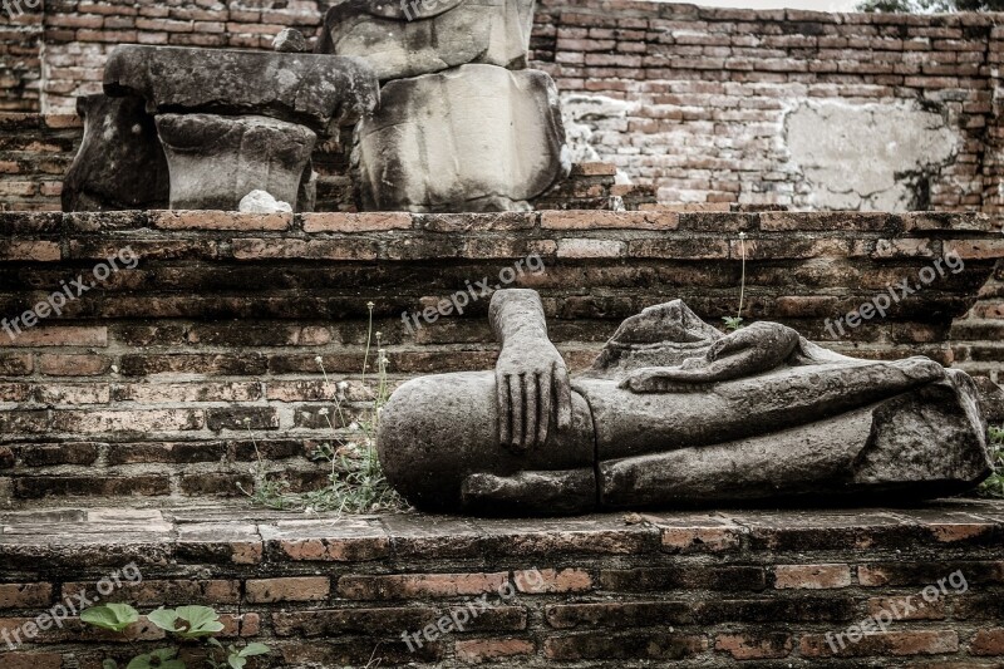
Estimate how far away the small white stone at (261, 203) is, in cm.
400.4
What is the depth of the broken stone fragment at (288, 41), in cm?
468.8
